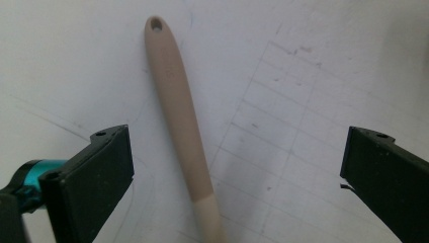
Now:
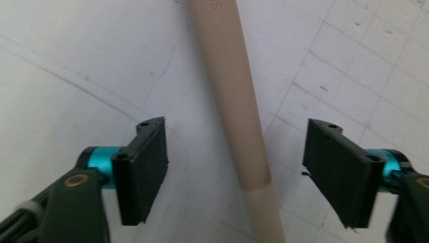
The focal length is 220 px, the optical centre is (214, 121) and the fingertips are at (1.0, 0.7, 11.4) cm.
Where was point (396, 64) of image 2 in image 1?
[306, 106]
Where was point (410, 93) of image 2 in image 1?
[320, 126]
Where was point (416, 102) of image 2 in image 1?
[325, 132]
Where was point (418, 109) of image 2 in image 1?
[327, 137]
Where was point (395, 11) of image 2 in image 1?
[301, 71]
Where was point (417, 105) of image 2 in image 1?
[326, 134]
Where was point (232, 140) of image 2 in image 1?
[184, 165]
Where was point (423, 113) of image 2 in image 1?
[331, 140]
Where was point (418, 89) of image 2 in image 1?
[325, 123]
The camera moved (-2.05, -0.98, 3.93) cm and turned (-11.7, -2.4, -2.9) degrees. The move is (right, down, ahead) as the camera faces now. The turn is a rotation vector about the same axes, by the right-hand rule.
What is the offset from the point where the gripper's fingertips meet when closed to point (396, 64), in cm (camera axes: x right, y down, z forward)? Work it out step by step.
In image 1: (306, 106)
Lens distortion: small
Without the rotation = (306, 106) rotated by (11.7, 2.4, 2.9) degrees = (322, 64)
Disparity in x = 322 - 396 = -74 px
Pixels from centre = 322 - 214 = 108 px
Depth = (focal length * move right - pixels from centre * move ahead) / disparity = (220 * (-2.05) - 108 * 3.93) / (-74) = (-451 - 424.44) / (-74) = -875.44 / (-74) = 11.8 cm
Right of the camera = (x - centre x) * depth / focal length = (396 - 214) * 11.8 / 220 = 9.8 cm
Down from the camera = (y - centre y) * depth / focal length = (64 - 121) * 11.8 / 220 = -3.1 cm
Offset = (right, down, depth) - fingertips = (9.8, -3.1, 11.8) - (1.0, 0.7, 11.4) = (8.8, -3.8, 0.4) cm
Between the fingers? no
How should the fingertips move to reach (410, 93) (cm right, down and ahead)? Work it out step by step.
In image 1: (320, 126)
Lens distortion: small
Without the rotation = (320, 126) rotated by (11.7, 2.4, 2.9) degrees = (334, 86)
Disparity in x = 334 - 410 = -76 px
Pixels from centre = 334 - 214 = 120 px
Depth = (focal length * move right - pixels from centre * move ahead) / disparity = (220 * (-2.05) - 120 * 3.93) / (-76) = (-451 - 471.6) / (-76) = -922.6 / (-76) = 12.1 cm
Right of the camera = (x - centre x) * depth / focal length = (410 - 214) * 12.1 / 220 = 10.8 cm
Down from the camera = (y - centre y) * depth / focal length = (93 - 121) * 12.1 / 220 = -1.5 cm
Offset = (right, down, depth) - fingertips = (10.8, -1.5, 12.1) - (1.0, 0.7, 11.4) = (9.8, -2.2, 0.7) cm
Between the fingers? no
